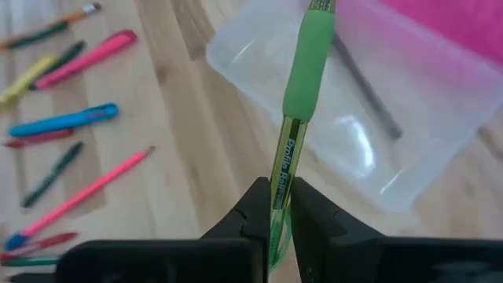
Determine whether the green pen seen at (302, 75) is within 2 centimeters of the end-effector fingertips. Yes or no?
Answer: no
